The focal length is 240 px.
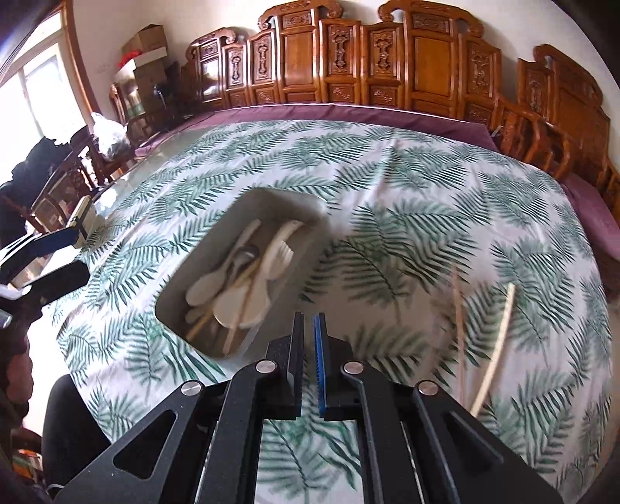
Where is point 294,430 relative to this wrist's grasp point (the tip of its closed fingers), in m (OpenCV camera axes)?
(-0.014, 0.112, 0.043)

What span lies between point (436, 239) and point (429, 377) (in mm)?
177

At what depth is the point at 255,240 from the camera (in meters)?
0.314

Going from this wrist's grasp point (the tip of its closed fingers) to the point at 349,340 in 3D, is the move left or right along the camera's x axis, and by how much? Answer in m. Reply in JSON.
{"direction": "right", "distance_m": 0.039}

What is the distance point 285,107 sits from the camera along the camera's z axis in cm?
107.4

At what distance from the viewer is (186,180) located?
476 millimetres

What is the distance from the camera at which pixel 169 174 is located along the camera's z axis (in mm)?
522

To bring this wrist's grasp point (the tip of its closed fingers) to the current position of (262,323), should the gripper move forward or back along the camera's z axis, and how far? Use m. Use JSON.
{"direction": "forward", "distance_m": 0.058}

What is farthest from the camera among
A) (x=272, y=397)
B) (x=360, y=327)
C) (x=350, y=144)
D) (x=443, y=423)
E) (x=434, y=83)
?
(x=434, y=83)

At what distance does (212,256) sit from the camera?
279 millimetres

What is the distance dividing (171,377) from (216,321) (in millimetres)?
86

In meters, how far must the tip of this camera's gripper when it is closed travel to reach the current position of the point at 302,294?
0.129

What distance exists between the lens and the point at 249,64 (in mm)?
1069

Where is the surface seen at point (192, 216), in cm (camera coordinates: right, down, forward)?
(-20.3, -7.9, 37.8)

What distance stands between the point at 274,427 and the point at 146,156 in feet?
3.175

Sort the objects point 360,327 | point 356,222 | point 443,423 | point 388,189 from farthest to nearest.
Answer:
1. point 388,189
2. point 356,222
3. point 360,327
4. point 443,423

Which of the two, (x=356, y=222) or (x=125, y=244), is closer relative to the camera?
(x=356, y=222)

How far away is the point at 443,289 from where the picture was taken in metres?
0.237

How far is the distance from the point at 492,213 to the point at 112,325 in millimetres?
617

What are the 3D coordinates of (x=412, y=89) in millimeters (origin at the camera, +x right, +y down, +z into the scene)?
(500, -825, 844)

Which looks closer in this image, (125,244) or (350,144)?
(125,244)

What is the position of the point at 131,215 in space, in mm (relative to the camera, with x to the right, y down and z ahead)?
(-408, -106, 431)

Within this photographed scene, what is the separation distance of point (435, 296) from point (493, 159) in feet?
1.460

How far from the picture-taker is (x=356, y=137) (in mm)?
486

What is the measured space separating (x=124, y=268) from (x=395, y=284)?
0.426m

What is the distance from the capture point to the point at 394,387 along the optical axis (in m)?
0.073

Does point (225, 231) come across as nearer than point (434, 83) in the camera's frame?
Yes
